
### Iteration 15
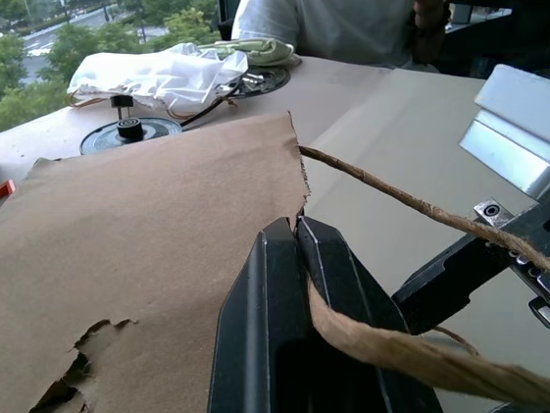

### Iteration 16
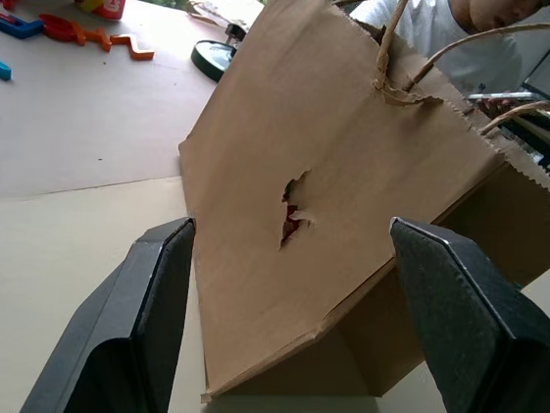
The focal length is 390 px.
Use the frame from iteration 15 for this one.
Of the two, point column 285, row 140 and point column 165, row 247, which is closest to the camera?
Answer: Point column 165, row 247
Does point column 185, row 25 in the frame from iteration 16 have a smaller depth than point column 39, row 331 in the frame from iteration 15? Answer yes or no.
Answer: No
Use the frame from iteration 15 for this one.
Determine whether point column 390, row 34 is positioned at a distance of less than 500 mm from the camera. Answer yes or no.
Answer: No
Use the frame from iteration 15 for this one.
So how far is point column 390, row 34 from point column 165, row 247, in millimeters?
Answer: 898 mm
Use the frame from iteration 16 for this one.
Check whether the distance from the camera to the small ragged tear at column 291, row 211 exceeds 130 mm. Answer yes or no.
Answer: Yes
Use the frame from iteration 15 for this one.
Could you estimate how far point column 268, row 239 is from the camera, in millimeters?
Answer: 78 mm
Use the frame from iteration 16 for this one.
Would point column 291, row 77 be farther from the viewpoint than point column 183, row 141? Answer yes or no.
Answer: No
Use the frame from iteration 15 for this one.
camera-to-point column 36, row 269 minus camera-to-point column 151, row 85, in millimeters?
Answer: -419 mm
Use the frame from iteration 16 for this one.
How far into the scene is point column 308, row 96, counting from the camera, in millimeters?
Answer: 193 mm
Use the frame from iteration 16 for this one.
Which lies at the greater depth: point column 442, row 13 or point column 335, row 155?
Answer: Point column 442, row 13
